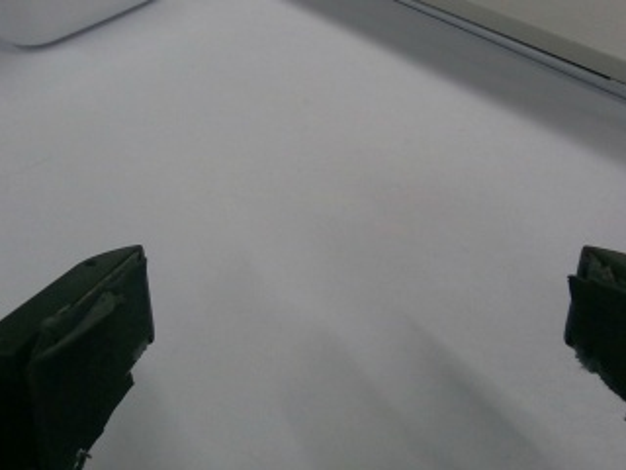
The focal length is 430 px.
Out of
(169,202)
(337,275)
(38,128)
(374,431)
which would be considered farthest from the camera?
(38,128)

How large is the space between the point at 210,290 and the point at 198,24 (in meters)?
0.190

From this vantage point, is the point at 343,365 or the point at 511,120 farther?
the point at 511,120

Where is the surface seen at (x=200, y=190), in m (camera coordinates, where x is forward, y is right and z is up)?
(0.181, -0.048, 0.019)

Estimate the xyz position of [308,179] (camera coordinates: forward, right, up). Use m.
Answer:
(0.182, -0.002, 0.024)

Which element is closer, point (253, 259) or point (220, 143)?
point (253, 259)

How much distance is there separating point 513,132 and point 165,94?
0.173m

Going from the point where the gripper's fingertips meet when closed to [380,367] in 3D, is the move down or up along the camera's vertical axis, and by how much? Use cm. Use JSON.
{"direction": "down", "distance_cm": 3.5}

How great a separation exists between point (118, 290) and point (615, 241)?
16.6 cm

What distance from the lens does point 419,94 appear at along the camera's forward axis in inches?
8.27

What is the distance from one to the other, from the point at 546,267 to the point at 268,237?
0.334ft

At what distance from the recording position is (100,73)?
237 millimetres

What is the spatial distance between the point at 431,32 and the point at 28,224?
22.6 cm

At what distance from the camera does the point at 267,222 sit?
6.68 inches

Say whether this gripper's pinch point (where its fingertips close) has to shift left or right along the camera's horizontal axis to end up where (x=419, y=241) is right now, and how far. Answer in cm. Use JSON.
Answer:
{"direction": "right", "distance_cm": 2.9}

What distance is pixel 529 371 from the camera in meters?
0.129

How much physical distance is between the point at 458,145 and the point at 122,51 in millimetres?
199

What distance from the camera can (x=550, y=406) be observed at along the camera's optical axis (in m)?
0.123

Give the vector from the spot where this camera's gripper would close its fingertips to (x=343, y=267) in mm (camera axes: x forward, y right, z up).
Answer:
(43, 0, -5)

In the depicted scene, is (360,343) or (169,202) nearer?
(360,343)

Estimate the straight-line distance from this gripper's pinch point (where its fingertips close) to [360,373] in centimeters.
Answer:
4.2

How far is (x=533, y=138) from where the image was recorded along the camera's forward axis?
188 millimetres

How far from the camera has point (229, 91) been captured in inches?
8.72

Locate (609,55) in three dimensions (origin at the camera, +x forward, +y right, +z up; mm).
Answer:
(191, 136, 82)

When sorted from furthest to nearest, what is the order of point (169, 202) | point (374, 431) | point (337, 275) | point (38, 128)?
1. point (38, 128)
2. point (169, 202)
3. point (337, 275)
4. point (374, 431)

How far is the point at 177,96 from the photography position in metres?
0.221

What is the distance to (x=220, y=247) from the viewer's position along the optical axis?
0.537 feet
